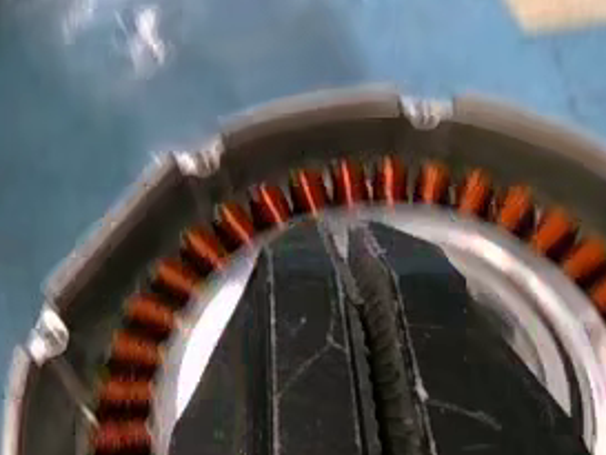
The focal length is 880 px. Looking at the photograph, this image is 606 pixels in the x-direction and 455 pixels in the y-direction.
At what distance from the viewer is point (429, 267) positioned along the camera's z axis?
0.082 metres

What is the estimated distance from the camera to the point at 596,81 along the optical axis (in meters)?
0.194

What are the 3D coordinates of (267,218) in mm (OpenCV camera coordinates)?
(-5, -1, 118)

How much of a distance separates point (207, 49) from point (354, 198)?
10.3 cm

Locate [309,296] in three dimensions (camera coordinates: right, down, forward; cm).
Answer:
(0.1, 0.6, 7.8)

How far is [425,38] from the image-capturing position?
0.675ft

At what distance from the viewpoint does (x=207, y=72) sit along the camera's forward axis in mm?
204

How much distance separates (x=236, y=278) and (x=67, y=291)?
0.023 m

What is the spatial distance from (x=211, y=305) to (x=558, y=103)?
110 millimetres

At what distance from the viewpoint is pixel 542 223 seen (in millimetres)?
116

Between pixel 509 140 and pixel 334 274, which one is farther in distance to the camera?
pixel 509 140

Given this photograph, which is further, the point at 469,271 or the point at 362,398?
the point at 469,271

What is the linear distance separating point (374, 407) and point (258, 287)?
0.018m

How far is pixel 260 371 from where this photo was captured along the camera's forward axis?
70 mm

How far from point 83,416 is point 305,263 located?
0.044 metres

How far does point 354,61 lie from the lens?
203 mm

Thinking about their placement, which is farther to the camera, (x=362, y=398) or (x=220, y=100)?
(x=220, y=100)

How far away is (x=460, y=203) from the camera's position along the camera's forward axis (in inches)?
4.63

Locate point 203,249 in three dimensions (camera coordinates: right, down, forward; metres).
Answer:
(-0.013, 0.003, 0.115)

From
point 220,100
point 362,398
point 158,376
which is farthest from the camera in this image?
point 220,100

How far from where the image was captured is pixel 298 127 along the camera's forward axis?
0.122 metres

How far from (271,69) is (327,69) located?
13mm

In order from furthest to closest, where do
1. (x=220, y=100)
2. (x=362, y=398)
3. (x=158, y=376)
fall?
(x=220, y=100)
(x=158, y=376)
(x=362, y=398)
